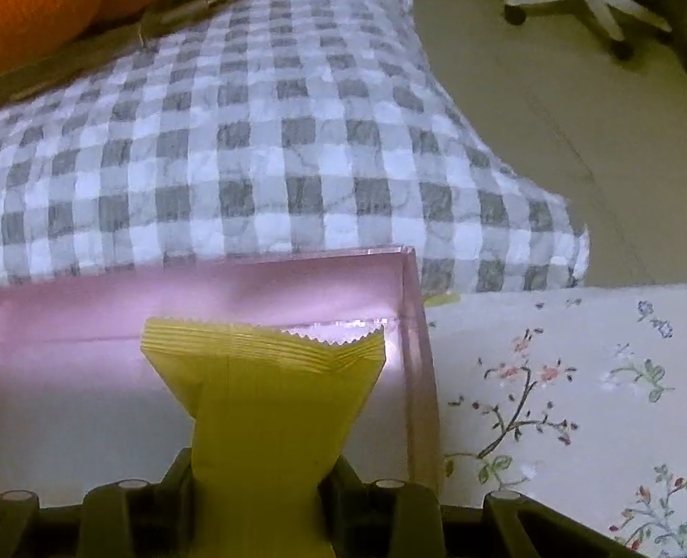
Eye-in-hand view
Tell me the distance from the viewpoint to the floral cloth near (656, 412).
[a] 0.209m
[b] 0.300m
a

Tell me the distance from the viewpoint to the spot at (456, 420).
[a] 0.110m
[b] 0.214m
b

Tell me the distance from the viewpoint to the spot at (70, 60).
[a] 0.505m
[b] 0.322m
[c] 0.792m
b

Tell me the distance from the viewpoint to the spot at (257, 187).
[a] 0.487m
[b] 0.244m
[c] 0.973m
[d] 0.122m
b

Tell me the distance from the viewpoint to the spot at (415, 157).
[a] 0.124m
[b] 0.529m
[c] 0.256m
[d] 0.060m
c

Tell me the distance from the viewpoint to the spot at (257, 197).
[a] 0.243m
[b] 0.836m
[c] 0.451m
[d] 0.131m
a

